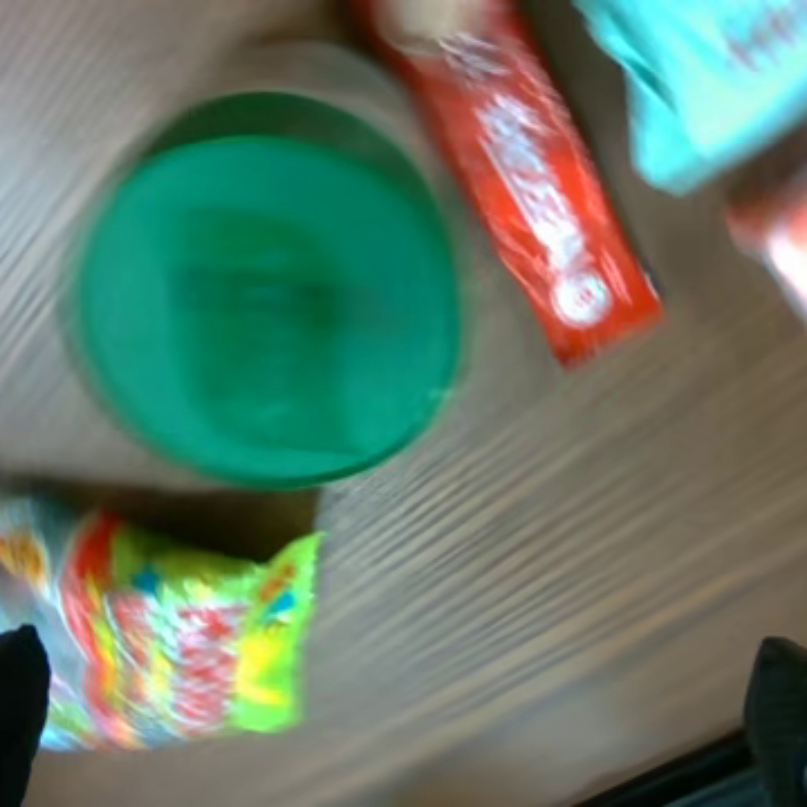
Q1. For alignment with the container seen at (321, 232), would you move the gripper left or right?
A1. Left.

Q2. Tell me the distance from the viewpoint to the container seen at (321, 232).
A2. Approximately 186mm.

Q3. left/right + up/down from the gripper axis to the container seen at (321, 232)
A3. 20mm to the left and 33mm up.

